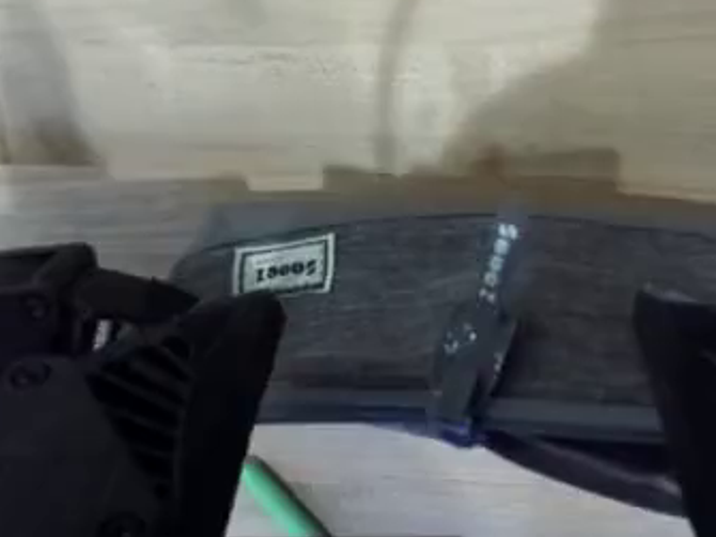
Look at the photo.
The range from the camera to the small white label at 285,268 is 26.0 centimeters.
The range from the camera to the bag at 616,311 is 21.5 centimeters.
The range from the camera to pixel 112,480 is 12.2 centimeters.
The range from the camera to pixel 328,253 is 25.7 centimeters.
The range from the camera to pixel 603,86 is 25.5 centimeters.
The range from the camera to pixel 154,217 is 32.2 centimeters.
